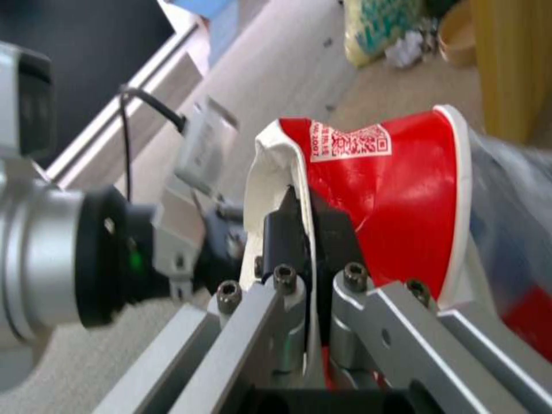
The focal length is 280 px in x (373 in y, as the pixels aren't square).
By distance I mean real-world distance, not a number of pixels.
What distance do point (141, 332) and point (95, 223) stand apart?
1.039m

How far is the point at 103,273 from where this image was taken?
157mm

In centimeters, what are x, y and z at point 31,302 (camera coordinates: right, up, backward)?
(-13.0, -3.8, -14.6)

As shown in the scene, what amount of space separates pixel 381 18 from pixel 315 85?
35.0 centimetres

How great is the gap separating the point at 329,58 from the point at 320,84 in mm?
169

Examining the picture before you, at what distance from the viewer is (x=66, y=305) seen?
6.01 inches

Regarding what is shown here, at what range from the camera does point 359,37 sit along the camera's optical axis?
1.011 metres

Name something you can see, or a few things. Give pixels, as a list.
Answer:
- crumpled red-and-white paper cup (391, 195)

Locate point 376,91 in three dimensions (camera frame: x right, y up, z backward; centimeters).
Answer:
(32.9, 28.8, -92.8)

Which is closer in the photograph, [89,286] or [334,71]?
[89,286]

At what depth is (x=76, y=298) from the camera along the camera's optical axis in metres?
0.153

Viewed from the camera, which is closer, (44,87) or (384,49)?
(44,87)

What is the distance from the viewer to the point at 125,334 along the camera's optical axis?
109.9 centimetres

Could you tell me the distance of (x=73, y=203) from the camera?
156 mm

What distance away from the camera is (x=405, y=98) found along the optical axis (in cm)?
82.2

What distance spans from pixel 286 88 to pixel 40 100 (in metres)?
1.325

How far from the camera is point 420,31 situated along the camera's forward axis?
2.922ft
